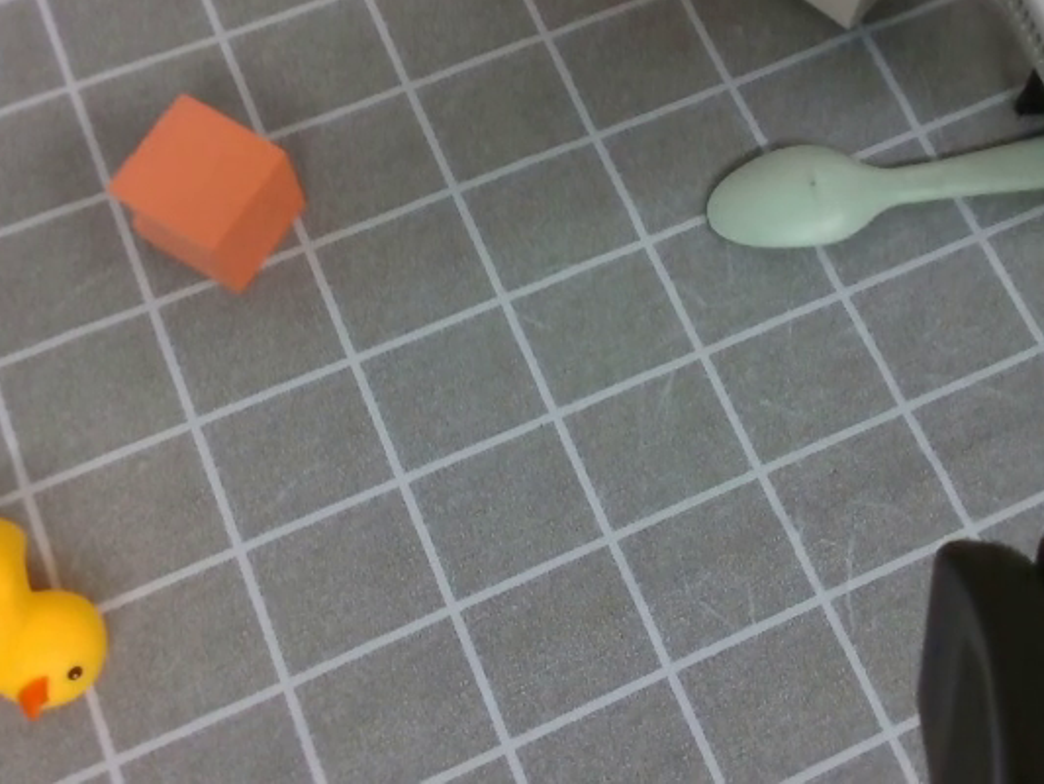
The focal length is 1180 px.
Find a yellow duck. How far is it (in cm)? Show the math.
Location: (10, 637)
Edges: (24, 532), (24, 714)
Apparent span = 714 - 532 = 182 px
True span: about 4.7 cm
Distance = focal length * true span / apparent span = 1180 * 4.7 / 182 = 30.5 cm
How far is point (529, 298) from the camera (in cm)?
38.3
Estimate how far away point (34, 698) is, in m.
0.30
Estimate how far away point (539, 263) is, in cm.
38.8
